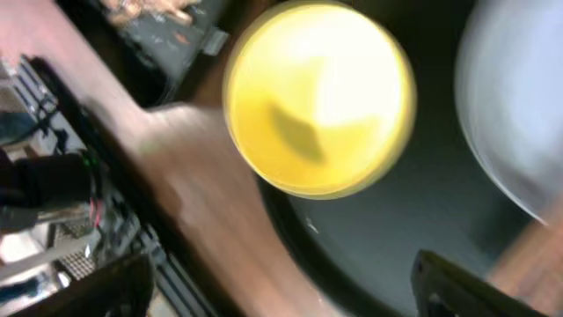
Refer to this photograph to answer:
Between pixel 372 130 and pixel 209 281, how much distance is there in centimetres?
24.0

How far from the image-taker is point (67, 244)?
149.2 centimetres

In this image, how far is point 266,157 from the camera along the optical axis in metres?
0.215

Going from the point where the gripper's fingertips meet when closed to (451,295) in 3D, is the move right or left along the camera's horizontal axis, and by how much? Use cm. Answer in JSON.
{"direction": "right", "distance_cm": 4.5}

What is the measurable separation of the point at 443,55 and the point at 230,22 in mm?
162

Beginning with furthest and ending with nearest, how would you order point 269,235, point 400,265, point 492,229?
point 269,235 > point 400,265 > point 492,229

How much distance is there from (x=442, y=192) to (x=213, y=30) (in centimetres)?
20.9

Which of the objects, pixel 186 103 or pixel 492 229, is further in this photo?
pixel 186 103

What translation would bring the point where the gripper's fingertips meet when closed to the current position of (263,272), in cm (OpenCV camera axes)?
(-1.5, 7.8, 18.6)

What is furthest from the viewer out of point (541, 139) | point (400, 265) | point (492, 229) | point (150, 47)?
point (150, 47)

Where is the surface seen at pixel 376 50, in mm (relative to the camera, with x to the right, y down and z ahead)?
(58, -63, 168)

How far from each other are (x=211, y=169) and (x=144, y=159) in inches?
3.86

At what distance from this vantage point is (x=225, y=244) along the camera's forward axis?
11.69 inches

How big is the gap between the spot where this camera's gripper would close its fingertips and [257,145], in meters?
0.130

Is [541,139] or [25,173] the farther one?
[25,173]

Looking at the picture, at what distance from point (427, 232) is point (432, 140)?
6.8 cm

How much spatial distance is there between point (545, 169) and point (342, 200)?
5.04 inches

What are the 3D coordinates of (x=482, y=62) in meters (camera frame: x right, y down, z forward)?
(0.121, -0.057, 0.168)

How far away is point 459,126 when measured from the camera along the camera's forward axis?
189 mm

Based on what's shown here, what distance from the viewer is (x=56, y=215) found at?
30.3 centimetres

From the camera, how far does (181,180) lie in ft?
1.022

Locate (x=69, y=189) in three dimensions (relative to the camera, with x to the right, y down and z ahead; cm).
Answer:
(-22.5, 3.4, 30.3)

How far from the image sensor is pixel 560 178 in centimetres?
16.6

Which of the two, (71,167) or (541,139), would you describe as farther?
(71,167)

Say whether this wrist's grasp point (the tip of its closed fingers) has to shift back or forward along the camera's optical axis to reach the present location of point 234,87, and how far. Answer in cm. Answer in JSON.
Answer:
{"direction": "forward", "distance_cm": 10.9}

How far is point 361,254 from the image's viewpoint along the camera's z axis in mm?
232

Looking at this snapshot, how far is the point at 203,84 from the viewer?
27.8 centimetres
